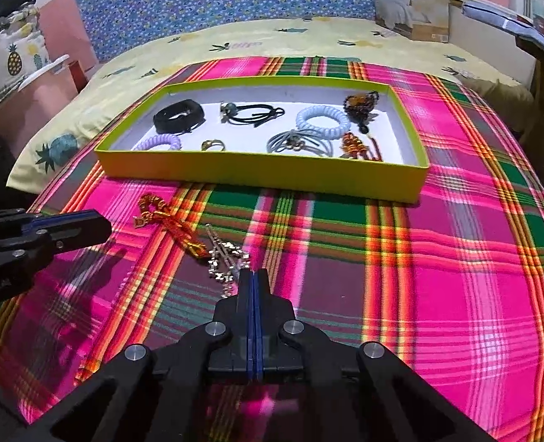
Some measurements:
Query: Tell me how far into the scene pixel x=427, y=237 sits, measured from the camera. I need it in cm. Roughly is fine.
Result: 15 cm.
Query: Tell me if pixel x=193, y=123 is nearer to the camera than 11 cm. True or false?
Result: False.
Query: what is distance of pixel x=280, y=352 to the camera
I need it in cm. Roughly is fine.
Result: 7 cm.
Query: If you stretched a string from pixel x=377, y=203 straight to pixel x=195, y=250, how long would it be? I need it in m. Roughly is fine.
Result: 0.13 m.
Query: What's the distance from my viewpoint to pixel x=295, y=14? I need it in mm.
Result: 1116 mm.
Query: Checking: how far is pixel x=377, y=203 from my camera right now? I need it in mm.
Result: 172 mm.
